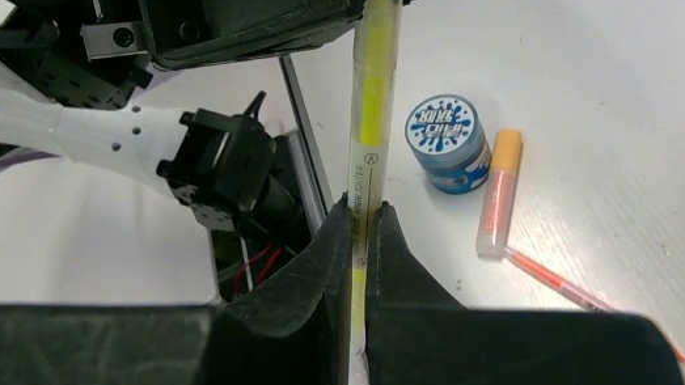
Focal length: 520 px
1. How wide is the tape roll, so I know how far to open the claw?
6.0 cm
2. Now determine: the pen or the tape roll, which is farther from the camera?
the tape roll
3. How long would the tape roll be if I held it up to a ruler?
9.0 cm
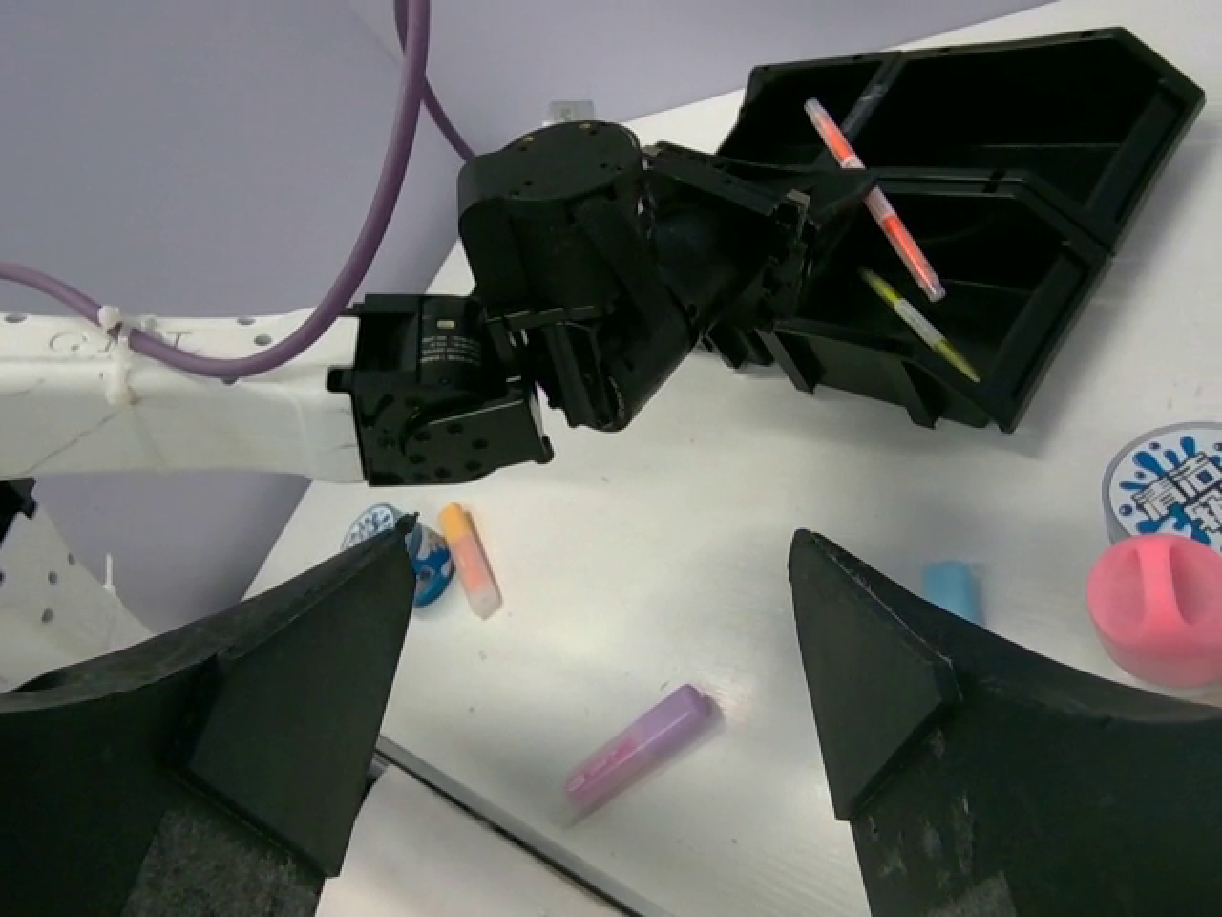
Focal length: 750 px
4. How wide is the purple marker @ x=640, y=747, so I know how far to open the claw?
2.8 cm
5. Now determine: the orange marker @ x=468, y=558 or the purple marker @ x=640, y=747, which is farther from the camera?
the orange marker
